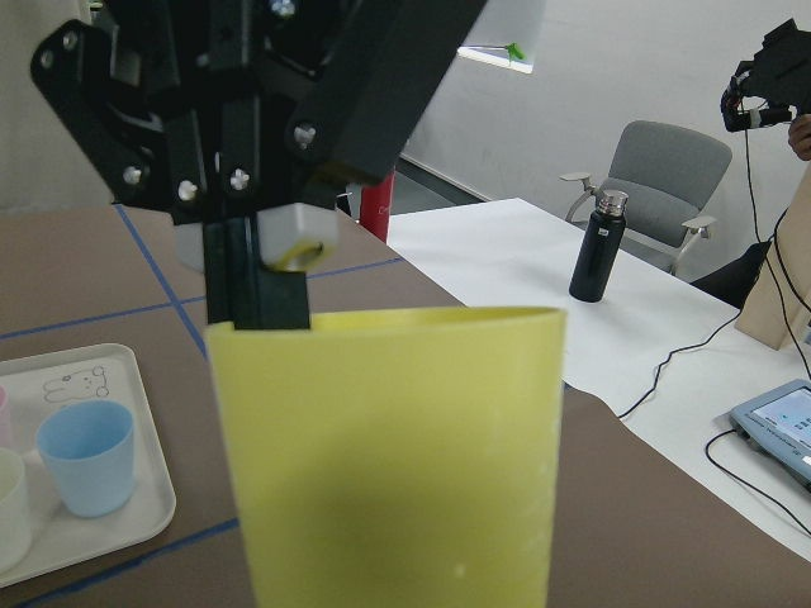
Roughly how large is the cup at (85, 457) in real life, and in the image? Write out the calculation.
Real size: about 10.1 cm
Opposite edges: (85, 402), (85, 516)
Size in the image = 516 - 402 = 114 px
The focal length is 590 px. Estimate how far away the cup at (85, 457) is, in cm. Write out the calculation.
Depth = focal length * real size / size in the image = 590 * 10.1 / 114 = 52.3 cm
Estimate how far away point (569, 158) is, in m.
3.008
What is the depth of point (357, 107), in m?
0.125
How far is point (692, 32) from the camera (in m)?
2.375
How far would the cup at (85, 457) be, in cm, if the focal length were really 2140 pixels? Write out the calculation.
Depth = focal length * real size / size in the image = 2140 * 10.1 / 114 = 189.6 cm
